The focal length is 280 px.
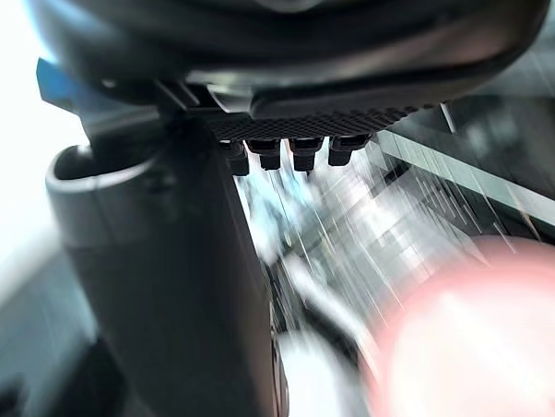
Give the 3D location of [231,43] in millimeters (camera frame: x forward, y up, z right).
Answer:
(43, 25, -7)

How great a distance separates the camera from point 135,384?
0.064 m

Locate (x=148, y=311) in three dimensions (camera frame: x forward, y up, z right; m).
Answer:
(0.055, -0.021, -0.026)

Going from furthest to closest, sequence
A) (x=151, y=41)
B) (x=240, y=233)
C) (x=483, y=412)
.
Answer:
(x=483, y=412) > (x=240, y=233) > (x=151, y=41)

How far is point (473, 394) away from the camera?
0.617ft

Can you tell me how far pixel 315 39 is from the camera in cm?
4.3

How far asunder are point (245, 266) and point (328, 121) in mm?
48

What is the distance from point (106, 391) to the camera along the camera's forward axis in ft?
0.338

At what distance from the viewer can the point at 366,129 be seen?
0.302 feet

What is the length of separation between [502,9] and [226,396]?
9.4 centimetres

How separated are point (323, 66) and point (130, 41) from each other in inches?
1.16

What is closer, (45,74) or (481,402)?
(45,74)

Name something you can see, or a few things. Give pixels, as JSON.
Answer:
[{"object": "pink cup", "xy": [479, 349]}]

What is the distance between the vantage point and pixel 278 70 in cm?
4.7

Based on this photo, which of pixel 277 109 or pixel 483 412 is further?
pixel 483 412

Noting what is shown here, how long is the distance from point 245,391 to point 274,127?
0.234 ft

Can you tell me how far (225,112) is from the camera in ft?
0.202

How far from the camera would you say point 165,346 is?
5.9 cm
